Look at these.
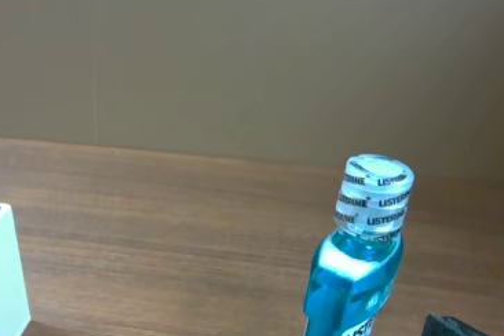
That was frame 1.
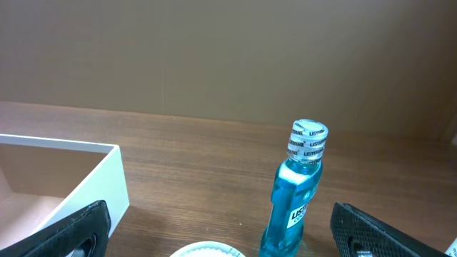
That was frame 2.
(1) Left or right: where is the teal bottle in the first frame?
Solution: right
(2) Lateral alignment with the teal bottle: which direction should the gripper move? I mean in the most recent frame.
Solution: right
